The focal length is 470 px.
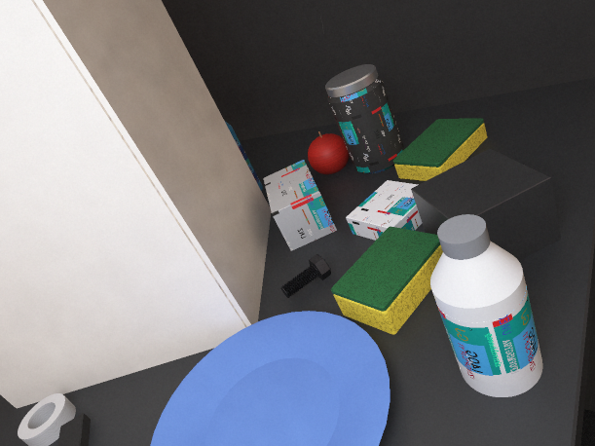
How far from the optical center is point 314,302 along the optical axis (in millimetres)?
510

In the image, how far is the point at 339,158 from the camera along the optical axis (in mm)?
712

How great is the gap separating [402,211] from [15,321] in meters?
0.436

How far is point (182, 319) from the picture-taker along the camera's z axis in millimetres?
494

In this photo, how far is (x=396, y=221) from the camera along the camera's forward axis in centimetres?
52.1

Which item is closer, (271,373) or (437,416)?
(437,416)

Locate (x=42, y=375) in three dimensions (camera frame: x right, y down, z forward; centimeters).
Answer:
(-29.4, 17.6, 54.2)

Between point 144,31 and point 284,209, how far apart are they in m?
0.251

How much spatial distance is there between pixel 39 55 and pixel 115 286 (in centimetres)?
22.3

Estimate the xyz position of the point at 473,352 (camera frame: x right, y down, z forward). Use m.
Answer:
(0.121, 0.088, 0.320)

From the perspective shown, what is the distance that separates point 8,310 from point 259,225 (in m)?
0.307

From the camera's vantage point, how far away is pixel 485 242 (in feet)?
0.948

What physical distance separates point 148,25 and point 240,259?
274mm

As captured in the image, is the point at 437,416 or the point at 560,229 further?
the point at 560,229

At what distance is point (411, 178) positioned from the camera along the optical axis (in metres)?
0.631

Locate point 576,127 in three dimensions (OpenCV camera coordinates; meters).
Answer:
(0.346, -0.119, 0.578)

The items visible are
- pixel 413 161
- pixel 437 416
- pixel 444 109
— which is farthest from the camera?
pixel 444 109

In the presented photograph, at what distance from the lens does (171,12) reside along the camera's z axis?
1046 mm

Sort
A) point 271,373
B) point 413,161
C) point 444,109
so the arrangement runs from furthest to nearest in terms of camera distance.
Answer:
point 444,109 > point 413,161 > point 271,373

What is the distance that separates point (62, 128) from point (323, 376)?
30.5 centimetres

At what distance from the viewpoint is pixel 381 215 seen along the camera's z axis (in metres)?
0.543

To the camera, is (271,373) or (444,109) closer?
(271,373)

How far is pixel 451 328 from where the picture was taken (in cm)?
32.2
